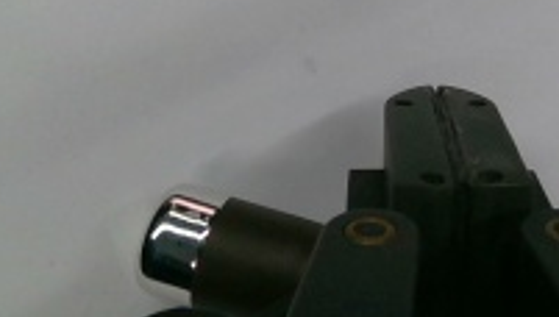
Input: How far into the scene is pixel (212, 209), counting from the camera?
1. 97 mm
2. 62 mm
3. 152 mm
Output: 1.
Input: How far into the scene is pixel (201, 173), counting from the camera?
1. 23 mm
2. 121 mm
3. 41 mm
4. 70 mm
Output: 2.
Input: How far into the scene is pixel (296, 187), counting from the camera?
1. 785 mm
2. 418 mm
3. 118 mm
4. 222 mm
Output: 3.
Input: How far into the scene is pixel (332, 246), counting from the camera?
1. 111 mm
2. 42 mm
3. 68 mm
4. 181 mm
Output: 3.
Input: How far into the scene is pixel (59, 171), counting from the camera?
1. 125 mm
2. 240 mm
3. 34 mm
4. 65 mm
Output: 1.
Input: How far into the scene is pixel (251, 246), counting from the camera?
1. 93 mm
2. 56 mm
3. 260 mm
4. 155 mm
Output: 1.
